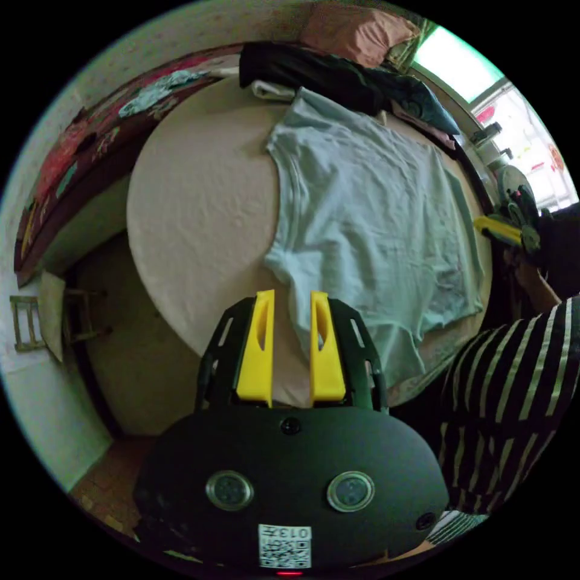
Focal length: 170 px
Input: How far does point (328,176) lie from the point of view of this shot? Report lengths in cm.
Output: 21.2
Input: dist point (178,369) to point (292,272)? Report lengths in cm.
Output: 100.4
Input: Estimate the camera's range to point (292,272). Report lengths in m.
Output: 0.189
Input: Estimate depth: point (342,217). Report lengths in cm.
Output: 21.0
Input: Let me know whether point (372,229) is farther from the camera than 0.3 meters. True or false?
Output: False.
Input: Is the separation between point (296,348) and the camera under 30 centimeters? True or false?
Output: True.
